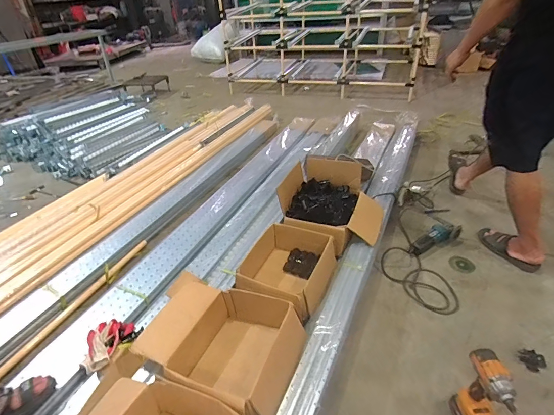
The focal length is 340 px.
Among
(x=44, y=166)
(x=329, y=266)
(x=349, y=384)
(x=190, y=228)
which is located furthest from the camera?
(x=44, y=166)

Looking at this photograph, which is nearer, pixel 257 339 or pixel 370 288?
pixel 257 339

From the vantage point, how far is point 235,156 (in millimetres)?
2417

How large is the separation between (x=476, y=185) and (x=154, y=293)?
1.759 metres

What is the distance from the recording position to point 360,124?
8.918 feet

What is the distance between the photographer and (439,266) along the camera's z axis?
1530 millimetres

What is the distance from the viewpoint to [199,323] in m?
1.047

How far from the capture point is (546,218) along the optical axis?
70.00 inches

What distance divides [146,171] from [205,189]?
1.192 feet

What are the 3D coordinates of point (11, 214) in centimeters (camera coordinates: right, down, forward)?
(-158.4, 4.0, 197.4)

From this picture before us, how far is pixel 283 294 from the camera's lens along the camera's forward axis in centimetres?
112.3

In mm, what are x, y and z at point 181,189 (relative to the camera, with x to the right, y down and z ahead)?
(-559, -108, 1974)

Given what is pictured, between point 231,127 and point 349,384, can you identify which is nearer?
point 349,384

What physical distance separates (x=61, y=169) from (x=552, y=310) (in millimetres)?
2783

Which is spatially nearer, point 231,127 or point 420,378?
point 420,378

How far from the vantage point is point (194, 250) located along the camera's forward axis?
153.4 centimetres

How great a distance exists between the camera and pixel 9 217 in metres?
1.944

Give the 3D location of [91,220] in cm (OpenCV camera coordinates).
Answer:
(-91.1, 6.2, 164.1)

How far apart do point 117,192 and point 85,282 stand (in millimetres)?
571

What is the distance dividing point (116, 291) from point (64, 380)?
365mm

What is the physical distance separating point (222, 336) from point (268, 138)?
74.12 inches

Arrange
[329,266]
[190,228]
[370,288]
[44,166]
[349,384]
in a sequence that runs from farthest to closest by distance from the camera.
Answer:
[44,166]
[190,228]
[370,288]
[329,266]
[349,384]

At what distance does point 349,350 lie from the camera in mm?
1167
